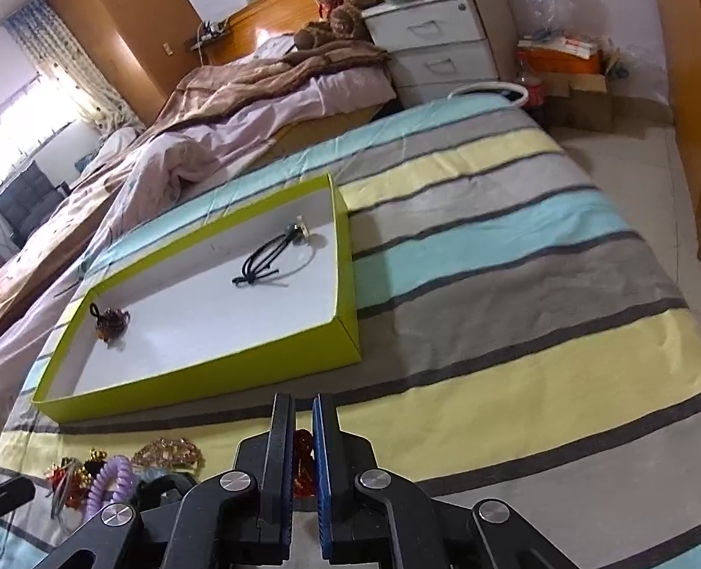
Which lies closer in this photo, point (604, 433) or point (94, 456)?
point (604, 433)

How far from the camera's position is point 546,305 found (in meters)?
0.17

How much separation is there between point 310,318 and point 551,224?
154 mm

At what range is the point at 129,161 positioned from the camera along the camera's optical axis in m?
1.51

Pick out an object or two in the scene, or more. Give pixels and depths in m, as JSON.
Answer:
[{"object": "striped bedspread", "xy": [520, 328], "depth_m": 0.166}, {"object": "green tray", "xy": [204, 375], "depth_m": 0.187}]

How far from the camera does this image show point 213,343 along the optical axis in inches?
9.41

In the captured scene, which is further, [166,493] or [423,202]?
[423,202]

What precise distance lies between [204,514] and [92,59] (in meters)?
3.27

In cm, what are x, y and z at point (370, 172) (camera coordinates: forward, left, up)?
(32.5, -1.9, 9.8)

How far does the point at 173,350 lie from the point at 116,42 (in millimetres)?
2590

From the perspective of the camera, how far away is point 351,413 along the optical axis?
171mm

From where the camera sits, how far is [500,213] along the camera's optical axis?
226 mm

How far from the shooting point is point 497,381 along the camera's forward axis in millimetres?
154

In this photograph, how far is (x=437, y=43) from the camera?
1.00 m

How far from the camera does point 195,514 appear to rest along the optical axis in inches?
2.25

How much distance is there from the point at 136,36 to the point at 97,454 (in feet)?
8.38

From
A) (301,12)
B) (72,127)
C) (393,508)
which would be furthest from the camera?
(72,127)

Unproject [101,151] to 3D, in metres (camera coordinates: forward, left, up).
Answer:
(2.210, 1.755, 1.013)
